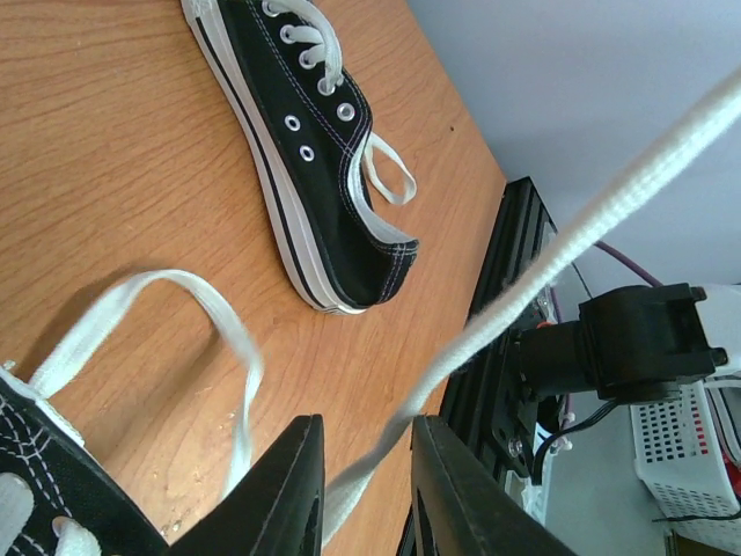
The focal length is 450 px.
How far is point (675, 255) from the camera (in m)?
0.638
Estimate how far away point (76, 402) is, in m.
0.158
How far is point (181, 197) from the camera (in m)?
0.213
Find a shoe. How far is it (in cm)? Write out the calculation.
Location: (273, 55)
Endpoints: (256, 162), (371, 116)
Apparent span = √((371 − 256)² + (162 − 116)²) = 124 px
True span ≈ 6.9 cm
Distance = focal length × true span / apparent span = 450 × 6.9 / 124 = 25.0 cm
